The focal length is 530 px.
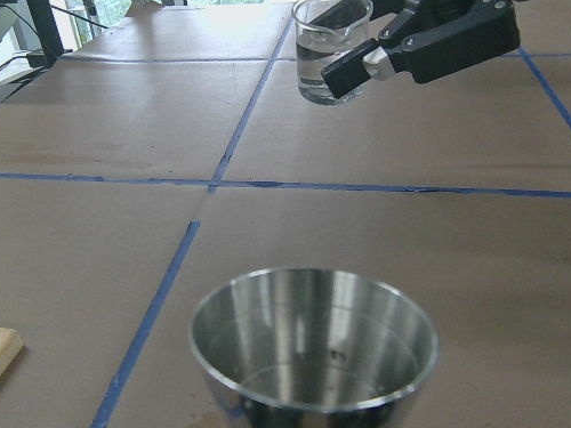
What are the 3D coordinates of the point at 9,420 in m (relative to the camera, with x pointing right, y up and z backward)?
(-0.180, -0.135, -0.340)

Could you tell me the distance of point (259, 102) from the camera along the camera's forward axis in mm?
750

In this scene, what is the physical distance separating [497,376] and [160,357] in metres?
0.228

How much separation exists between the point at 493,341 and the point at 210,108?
49.9 centimetres

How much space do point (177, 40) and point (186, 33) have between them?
0.044 metres

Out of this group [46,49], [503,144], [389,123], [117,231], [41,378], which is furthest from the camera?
[46,49]

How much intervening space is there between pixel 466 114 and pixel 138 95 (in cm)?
47.2

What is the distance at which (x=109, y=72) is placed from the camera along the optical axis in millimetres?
893

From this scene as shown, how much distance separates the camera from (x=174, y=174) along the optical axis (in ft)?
1.949

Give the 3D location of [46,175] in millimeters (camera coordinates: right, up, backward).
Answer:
(-281, 46, -609)

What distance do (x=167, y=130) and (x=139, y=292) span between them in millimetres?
312

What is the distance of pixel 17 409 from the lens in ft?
1.136

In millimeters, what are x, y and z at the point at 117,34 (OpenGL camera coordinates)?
(-352, 375, -1087)

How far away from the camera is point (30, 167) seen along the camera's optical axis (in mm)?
627

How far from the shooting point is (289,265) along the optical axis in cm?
45.6

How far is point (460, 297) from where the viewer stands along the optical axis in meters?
0.416

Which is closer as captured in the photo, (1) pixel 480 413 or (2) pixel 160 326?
(1) pixel 480 413

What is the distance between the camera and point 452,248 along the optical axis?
46.6 cm

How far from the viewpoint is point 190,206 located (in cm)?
54.0

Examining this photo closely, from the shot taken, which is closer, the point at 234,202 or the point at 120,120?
the point at 234,202

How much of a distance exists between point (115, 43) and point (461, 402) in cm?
94.2

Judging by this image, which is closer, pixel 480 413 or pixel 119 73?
pixel 480 413

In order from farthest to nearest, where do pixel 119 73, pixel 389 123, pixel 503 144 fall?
pixel 119 73 → pixel 389 123 → pixel 503 144
